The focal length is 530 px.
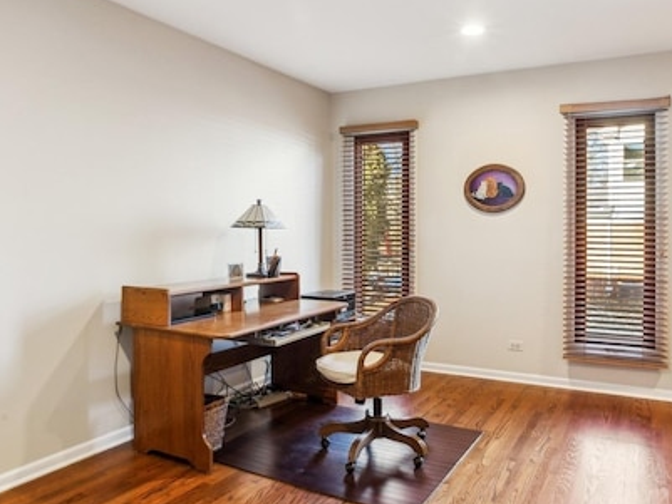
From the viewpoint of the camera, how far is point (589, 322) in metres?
4.24

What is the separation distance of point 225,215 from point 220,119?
2.36 ft

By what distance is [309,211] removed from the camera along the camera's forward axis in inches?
201

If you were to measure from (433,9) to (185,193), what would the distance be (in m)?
2.05

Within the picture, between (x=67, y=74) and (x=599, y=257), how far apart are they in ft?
13.0

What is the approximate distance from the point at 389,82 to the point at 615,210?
90.7 inches

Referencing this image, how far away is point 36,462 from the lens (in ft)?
9.49

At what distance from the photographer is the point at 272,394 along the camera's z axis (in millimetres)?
4259

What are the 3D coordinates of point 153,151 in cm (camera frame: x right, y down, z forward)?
(-119, -66, 353)

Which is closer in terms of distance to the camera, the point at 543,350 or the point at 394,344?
the point at 394,344

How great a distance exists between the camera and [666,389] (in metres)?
3.97

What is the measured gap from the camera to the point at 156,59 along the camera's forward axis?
3545 millimetres

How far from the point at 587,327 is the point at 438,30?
2.62 metres

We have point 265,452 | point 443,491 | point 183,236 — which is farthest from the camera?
point 183,236

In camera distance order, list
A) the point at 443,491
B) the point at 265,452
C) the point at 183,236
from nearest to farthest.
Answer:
the point at 443,491 → the point at 265,452 → the point at 183,236

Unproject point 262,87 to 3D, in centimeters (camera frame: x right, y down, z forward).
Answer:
(-61, -137, 447)

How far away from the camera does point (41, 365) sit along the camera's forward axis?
9.61 ft

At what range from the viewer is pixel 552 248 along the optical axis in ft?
14.3

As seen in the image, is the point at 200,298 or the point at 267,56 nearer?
the point at 200,298

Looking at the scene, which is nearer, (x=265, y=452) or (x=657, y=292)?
(x=265, y=452)

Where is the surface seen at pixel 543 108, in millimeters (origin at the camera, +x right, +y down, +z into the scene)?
(1756, -1214, 4386)

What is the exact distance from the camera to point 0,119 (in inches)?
108

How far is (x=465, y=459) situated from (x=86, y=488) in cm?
204
